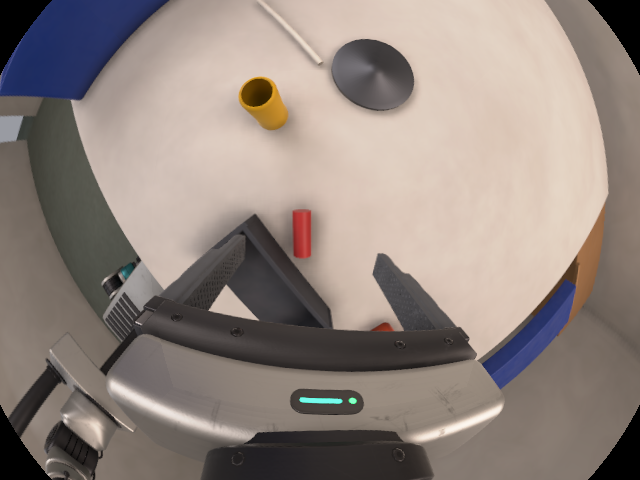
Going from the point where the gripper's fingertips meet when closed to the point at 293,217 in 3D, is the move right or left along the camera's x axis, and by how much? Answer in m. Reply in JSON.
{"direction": "left", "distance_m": 0.027}

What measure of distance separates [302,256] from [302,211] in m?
0.062

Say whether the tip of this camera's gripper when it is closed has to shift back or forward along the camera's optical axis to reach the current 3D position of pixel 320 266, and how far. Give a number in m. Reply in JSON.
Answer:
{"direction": "forward", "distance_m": 0.124}

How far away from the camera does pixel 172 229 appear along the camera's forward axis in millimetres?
302

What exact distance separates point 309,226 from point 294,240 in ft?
0.093

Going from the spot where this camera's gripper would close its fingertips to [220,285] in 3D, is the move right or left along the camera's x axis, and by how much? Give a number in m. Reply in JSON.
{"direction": "left", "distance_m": 0.062}

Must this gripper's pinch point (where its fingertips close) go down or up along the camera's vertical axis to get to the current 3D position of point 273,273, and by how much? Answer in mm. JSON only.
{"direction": "down", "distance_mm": 37}

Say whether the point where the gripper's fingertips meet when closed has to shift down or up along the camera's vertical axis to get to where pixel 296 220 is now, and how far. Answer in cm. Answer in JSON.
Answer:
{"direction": "up", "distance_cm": 4.1}

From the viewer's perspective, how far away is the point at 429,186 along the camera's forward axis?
30.0 centimetres

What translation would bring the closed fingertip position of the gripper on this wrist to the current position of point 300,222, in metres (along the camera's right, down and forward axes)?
(-0.017, -0.038, 0.075)

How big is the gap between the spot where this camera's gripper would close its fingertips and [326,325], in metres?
0.145

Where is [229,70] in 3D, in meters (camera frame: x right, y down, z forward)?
(-0.134, -0.252, 0.233)

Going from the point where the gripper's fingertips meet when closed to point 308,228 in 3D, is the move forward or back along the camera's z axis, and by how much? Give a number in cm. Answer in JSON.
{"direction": "forward", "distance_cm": 8.2}

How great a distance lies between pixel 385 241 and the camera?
323 millimetres

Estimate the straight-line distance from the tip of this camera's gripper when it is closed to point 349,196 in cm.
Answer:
13.1

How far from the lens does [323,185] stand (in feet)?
0.967

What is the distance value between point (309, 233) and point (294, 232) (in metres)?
0.020

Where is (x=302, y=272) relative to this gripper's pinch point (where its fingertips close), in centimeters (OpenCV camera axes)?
(-1.8, 3.5, 12.5)

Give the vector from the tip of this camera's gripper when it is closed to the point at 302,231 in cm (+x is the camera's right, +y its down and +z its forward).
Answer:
(-1.4, -2.7, 7.9)

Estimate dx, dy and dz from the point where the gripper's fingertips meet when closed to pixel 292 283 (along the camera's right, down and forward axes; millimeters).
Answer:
(-27, 42, 71)
